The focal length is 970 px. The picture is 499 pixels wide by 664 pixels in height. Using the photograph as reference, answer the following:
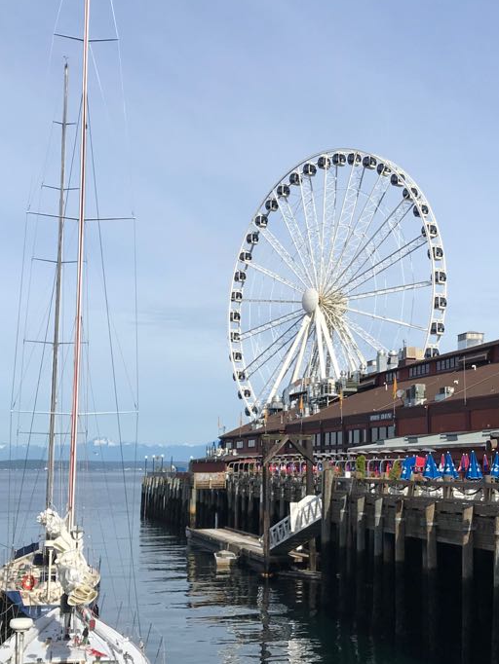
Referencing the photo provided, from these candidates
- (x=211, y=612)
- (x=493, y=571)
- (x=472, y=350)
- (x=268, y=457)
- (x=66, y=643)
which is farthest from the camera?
(x=472, y=350)

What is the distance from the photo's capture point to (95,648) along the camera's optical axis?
67.5ft

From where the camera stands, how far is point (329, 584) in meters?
41.0

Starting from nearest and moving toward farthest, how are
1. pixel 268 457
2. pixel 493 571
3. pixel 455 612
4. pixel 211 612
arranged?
pixel 493 571 < pixel 455 612 < pixel 211 612 < pixel 268 457

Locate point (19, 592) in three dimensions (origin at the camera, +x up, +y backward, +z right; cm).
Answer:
(-820, -3067, -720)

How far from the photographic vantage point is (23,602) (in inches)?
1067

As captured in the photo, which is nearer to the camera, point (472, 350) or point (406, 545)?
point (406, 545)

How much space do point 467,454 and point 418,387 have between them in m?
17.7

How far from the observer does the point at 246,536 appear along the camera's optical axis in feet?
210

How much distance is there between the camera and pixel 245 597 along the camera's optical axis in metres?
45.9

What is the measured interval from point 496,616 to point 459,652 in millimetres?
5706

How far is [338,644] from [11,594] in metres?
11.5

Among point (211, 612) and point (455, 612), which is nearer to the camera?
point (455, 612)

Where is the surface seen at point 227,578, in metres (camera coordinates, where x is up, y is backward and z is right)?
(-13.40, -52.48, -1.17)

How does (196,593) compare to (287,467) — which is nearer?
(196,593)

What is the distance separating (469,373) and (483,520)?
114 ft

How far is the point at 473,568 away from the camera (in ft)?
90.6

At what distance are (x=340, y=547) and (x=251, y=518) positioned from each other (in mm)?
27384

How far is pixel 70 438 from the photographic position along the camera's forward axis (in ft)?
84.6

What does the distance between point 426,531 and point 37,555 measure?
1367 centimetres

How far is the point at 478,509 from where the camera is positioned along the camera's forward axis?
90.6ft

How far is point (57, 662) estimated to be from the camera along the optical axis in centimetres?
1938

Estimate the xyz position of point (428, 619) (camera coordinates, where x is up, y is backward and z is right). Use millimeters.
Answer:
(-9011, -30095, 5596)
